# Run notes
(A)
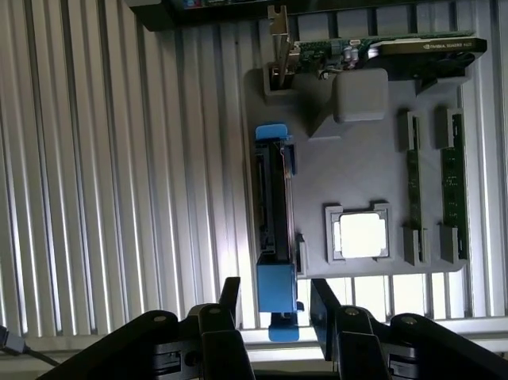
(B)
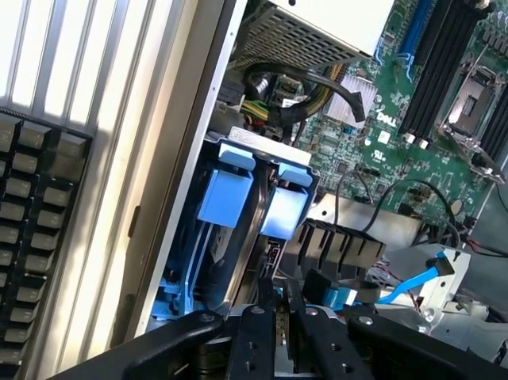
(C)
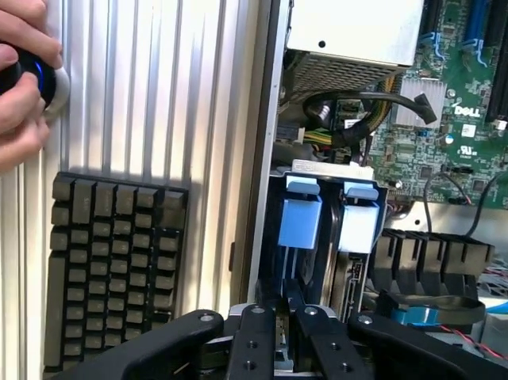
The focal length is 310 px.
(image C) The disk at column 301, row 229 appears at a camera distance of 0.16 m.
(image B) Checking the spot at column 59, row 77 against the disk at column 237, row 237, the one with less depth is the disk at column 237, row 237.
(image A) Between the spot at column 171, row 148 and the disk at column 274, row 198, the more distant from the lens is the spot at column 171, row 148.
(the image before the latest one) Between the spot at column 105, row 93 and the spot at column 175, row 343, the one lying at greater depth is the spot at column 105, row 93.
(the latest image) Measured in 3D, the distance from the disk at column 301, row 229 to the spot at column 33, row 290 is 0.31 m.
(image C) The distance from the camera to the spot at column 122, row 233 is 0.28 m.
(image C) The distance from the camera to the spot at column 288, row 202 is 0.16 m.
